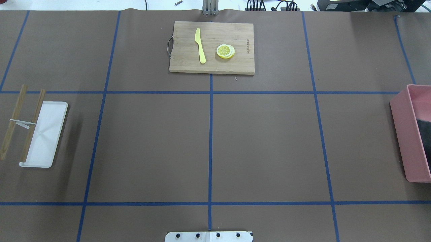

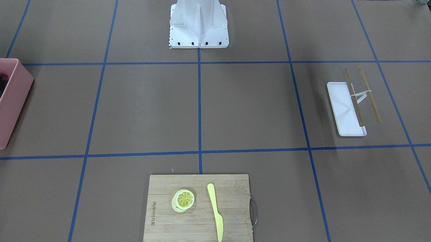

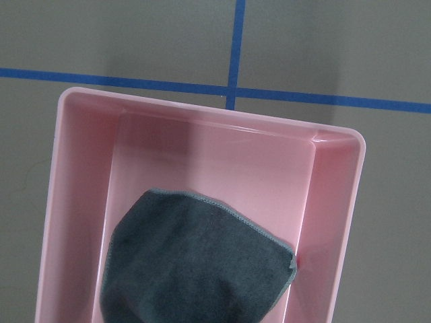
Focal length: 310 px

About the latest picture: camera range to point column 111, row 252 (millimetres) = 358
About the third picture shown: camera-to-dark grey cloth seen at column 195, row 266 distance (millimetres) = 339
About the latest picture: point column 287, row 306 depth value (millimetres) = 350
